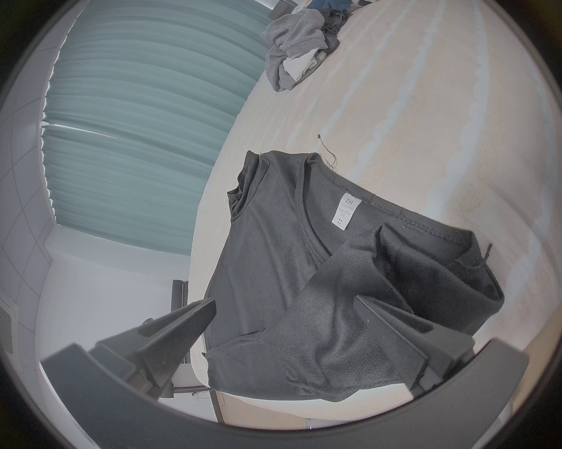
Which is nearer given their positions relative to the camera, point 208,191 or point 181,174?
point 208,191

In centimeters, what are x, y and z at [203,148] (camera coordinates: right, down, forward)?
(-79.6, -78.6, 136.5)

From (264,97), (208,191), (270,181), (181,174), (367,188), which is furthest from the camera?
(181,174)

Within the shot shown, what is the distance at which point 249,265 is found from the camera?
259mm

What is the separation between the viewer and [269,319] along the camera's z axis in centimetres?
18.3

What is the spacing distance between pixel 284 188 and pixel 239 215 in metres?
0.164

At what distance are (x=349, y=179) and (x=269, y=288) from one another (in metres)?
0.168

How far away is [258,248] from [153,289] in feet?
8.391

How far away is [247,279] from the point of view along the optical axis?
254mm

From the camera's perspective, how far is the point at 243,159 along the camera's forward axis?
0.466 meters

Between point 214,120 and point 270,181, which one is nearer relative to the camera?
point 270,181

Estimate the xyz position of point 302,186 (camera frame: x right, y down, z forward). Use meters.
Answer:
(0.027, -0.047, 0.185)

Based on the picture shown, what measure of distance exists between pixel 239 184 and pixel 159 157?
157.4 cm

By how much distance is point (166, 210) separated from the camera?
167.3 cm

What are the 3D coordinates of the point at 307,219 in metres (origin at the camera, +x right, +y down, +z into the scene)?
(0.030, -0.005, 0.168)

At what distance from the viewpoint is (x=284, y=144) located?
0.261 m

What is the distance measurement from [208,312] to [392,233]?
13.4 centimetres

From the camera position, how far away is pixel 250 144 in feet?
1.447

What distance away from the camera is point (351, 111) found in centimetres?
14.9

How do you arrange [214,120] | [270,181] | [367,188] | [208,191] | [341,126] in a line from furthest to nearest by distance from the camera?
1. [214,120]
2. [208,191]
3. [270,181]
4. [341,126]
5. [367,188]

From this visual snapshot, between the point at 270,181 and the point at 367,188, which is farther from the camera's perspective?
the point at 270,181

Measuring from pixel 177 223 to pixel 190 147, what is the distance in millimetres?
1085

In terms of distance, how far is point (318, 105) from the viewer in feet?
0.664
